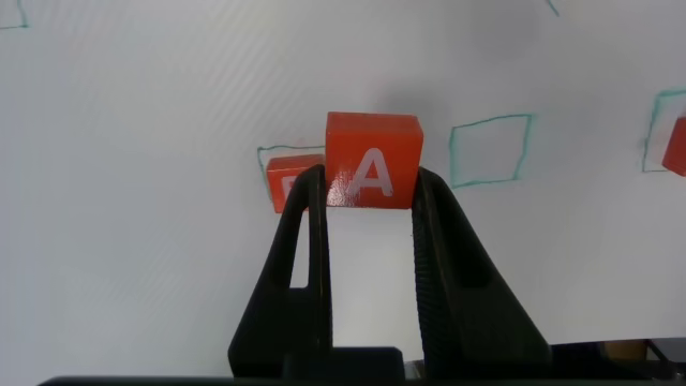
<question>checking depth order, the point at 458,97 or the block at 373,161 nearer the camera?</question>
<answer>The block at 373,161</answer>
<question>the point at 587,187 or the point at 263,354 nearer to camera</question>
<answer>The point at 263,354</answer>
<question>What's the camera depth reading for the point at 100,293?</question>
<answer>~10.1 inches</answer>
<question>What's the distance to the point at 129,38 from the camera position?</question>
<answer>~6.6 inches</answer>
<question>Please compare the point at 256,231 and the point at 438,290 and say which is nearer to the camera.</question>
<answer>The point at 438,290</answer>
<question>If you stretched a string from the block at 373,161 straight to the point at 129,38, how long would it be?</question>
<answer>~5.6 inches</answer>
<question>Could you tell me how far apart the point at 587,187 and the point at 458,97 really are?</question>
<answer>~4.1 inches</answer>
